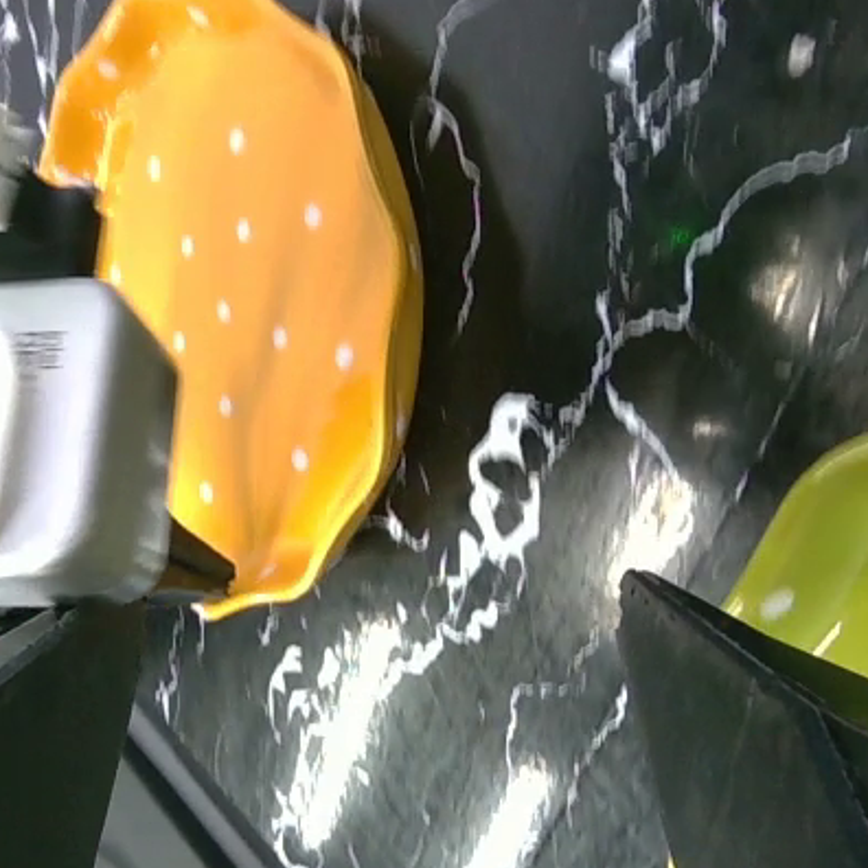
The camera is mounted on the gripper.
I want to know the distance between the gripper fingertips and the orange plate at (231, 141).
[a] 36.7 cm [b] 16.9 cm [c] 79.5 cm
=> b
